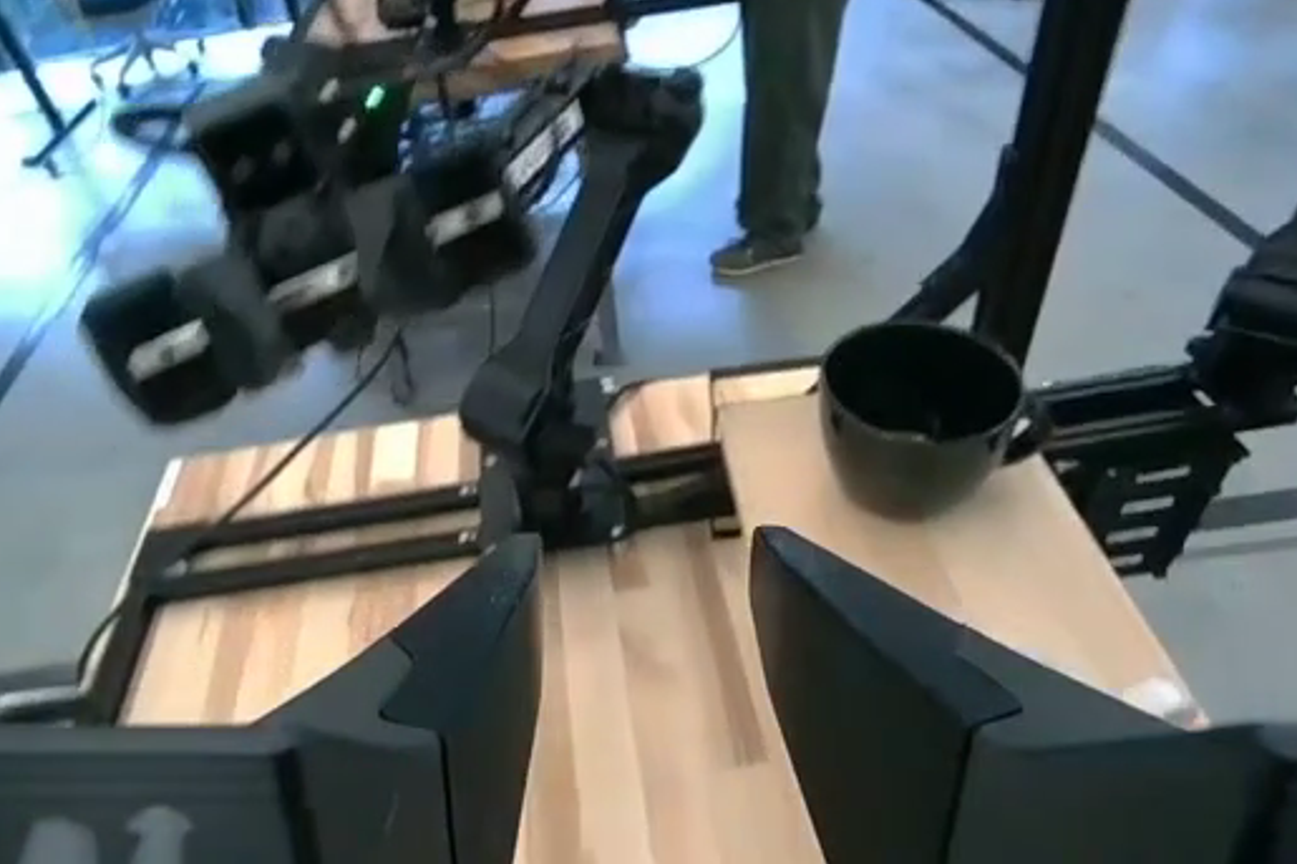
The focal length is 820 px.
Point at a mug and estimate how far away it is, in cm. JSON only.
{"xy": [930, 411], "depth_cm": 51.0}
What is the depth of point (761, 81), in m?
1.976
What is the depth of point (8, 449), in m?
2.351
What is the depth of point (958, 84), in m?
3.045
